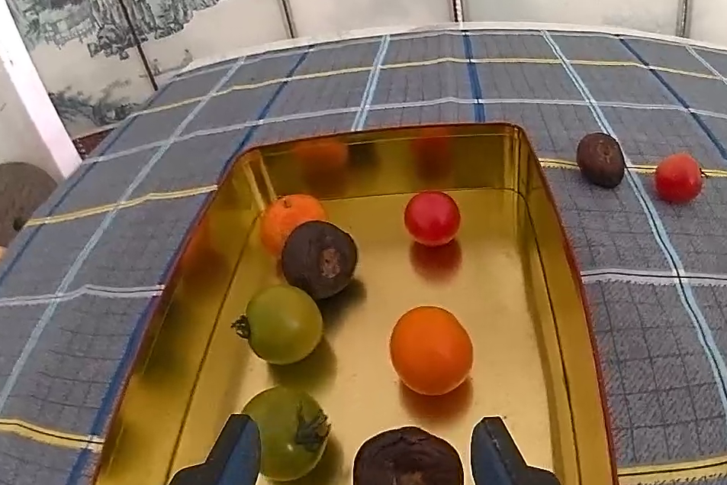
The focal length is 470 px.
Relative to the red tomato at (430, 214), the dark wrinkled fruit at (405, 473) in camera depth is closer.
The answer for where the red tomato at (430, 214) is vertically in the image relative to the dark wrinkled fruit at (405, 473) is up.
